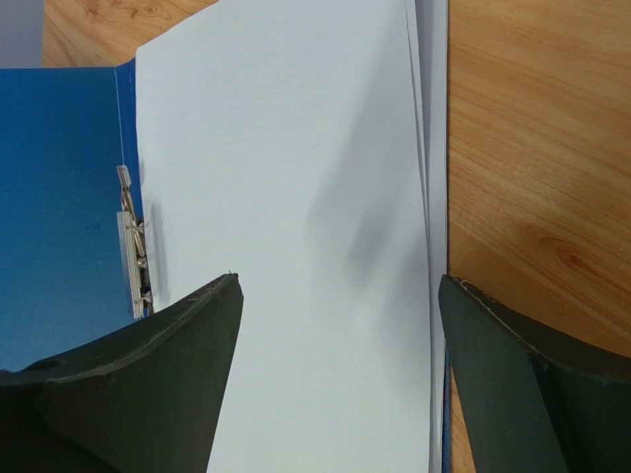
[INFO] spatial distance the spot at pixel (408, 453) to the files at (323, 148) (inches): 5
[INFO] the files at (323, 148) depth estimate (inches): 7
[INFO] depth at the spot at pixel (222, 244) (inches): 10
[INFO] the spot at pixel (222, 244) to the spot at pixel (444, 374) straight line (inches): 6
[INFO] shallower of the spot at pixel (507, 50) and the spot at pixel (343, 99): spot at pixel (507, 50)
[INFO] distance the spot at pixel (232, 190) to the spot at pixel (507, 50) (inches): 6
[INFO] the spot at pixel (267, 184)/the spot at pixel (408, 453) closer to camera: spot at pixel (408, 453)
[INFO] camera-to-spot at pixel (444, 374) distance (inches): 6
